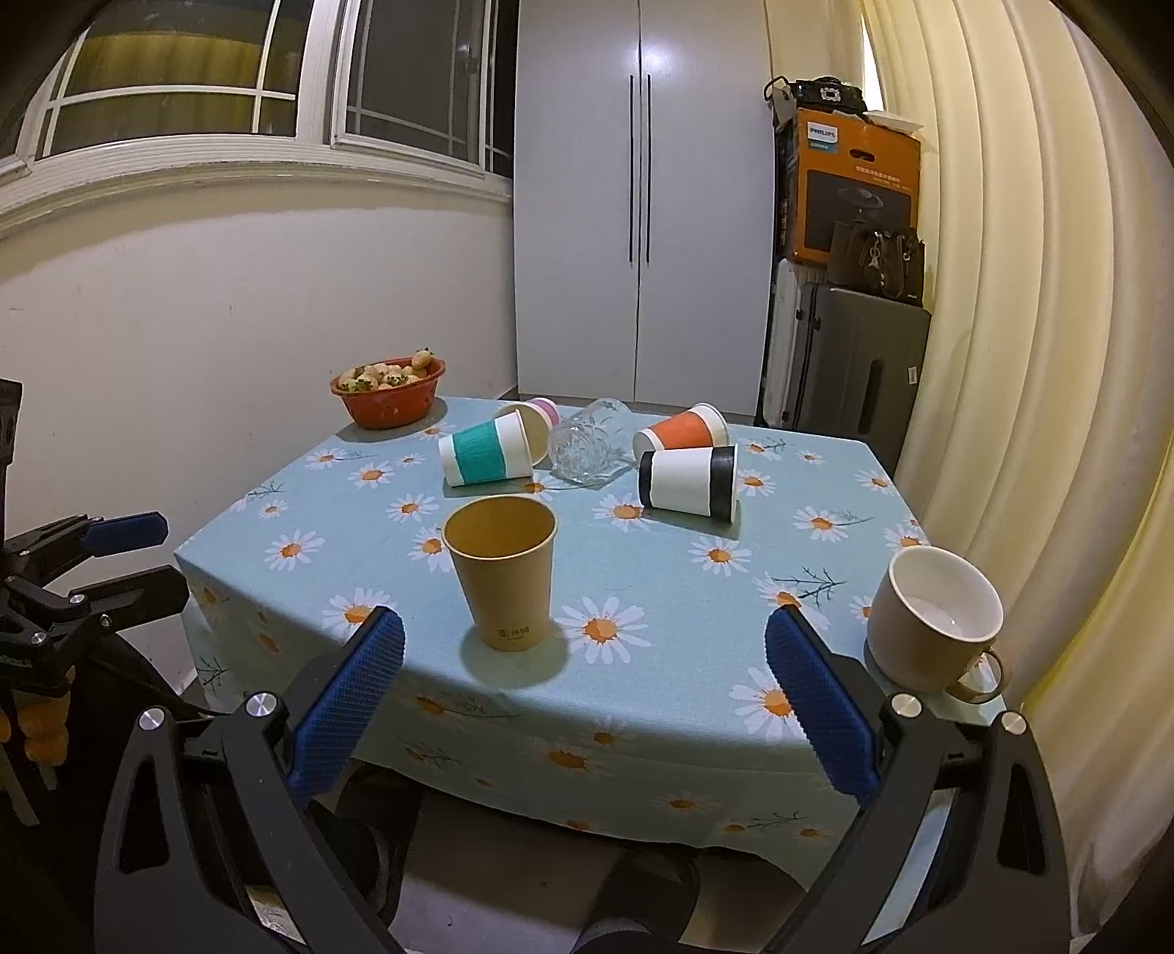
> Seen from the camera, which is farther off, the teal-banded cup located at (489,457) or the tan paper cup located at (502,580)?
The teal-banded cup is the farther one.
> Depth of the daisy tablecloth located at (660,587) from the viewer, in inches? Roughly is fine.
About 14 in.
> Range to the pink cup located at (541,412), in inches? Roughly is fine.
It's about 20 in away.
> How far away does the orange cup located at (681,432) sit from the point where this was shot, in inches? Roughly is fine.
19 in or so.
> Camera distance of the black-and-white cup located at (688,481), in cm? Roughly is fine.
Around 40 cm.
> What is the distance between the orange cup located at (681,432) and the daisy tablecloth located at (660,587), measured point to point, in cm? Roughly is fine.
Roughly 20 cm in a straight line.
